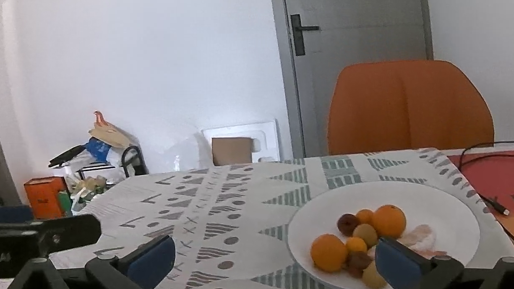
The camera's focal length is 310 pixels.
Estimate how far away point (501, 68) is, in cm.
92.4
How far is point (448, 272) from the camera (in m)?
0.075
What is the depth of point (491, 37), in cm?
94.1
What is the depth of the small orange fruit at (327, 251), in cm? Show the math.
Physical size ≈ 3.6 cm
Edges: (312, 244), (345, 261)
Apparent size = sqrt((345 - 312)^2 + (261 - 244)^2) = 37 px
Depth = focal length * physical size / apparent size = 310 * 3.6 / 37 = 30.2 cm
